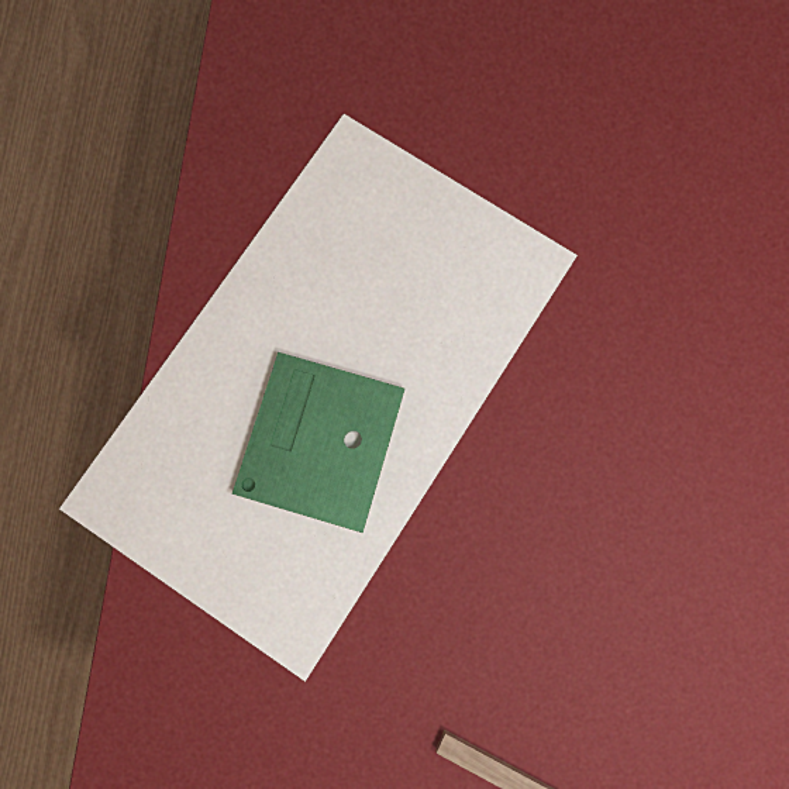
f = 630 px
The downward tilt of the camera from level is 82 deg.
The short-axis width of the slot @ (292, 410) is 1.8 cm.
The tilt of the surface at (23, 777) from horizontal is 0 deg.
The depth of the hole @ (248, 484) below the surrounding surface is 0.7 cm.
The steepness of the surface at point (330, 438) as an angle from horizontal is 0 deg.
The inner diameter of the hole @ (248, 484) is 1.1 cm.
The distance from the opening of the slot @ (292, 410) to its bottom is 0.3 cm.
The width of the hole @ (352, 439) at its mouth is 1.5 cm.
